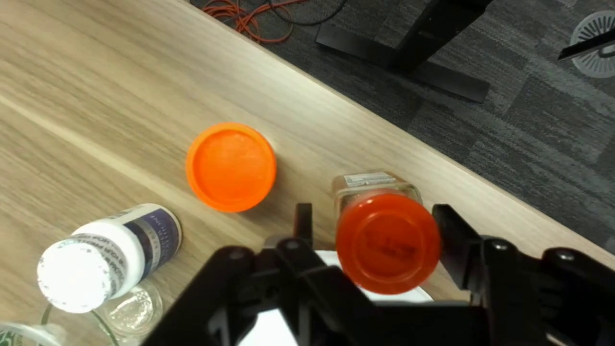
camera depth of the red cap at pixel <387, 241> (cm): 14.2
the white-capped bottle at pixel <94, 265> / the red cap at pixel <387, 241> distance (cm): 14.8
the red cap at pixel <387, 241> breadth (cm): 4.2
the white-capped bottle grasp width (cm): 4.4
